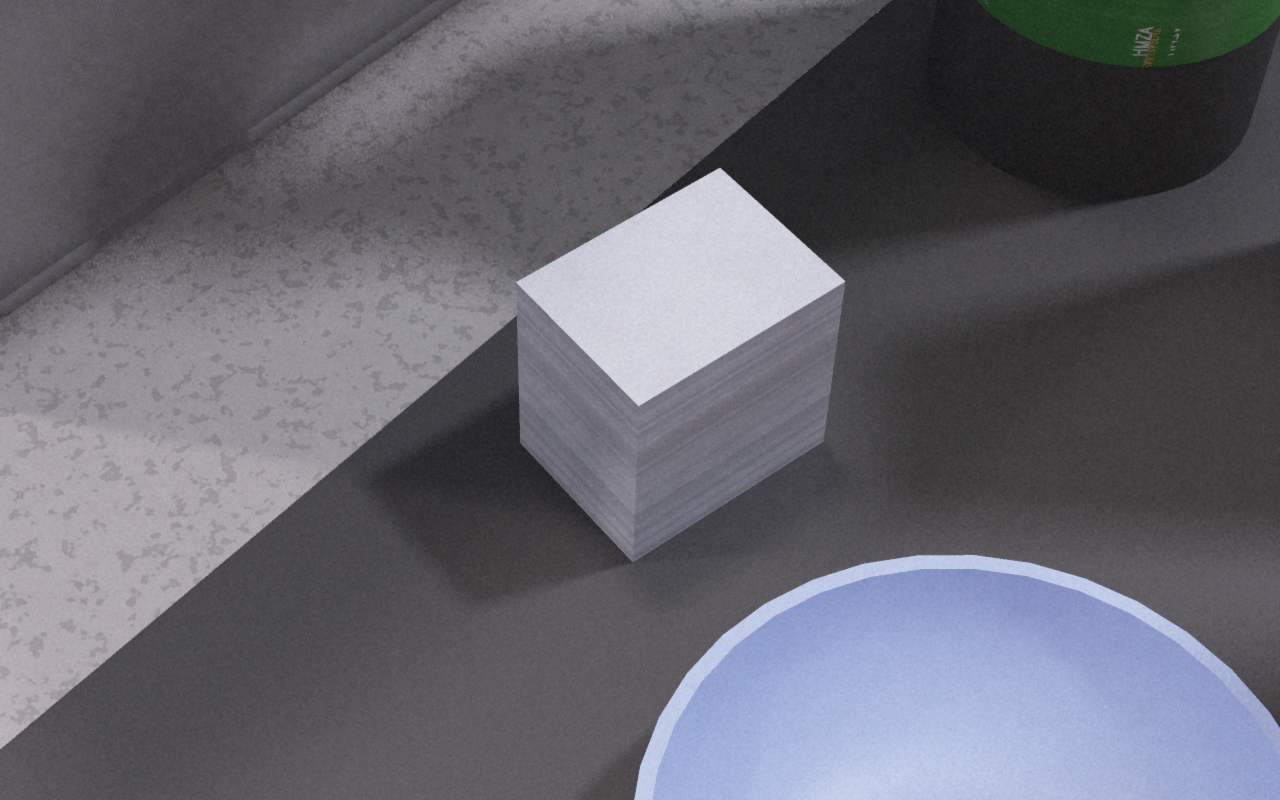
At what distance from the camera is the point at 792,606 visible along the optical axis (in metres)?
0.421

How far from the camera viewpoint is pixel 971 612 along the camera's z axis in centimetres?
43.2

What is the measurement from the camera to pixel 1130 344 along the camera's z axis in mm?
502

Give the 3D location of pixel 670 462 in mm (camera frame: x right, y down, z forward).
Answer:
(6, 12, 448)

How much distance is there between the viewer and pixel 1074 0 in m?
0.488

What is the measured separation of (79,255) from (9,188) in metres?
0.064

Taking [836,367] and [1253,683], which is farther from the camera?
[836,367]

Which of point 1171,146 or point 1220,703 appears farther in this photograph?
point 1171,146

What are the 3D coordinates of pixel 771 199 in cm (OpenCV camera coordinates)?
(2.9, -4.5, 52.6)

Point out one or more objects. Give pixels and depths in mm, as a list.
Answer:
- block [676, 361]: 433 mm

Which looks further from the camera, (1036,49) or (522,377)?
(1036,49)

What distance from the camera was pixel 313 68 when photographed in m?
0.524

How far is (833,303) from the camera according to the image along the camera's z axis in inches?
17.65

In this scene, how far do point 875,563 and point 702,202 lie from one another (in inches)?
3.15

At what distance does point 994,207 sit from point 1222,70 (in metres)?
0.057

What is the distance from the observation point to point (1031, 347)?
0.501 meters

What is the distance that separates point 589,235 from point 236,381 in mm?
84

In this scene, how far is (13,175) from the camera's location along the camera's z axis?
438 millimetres
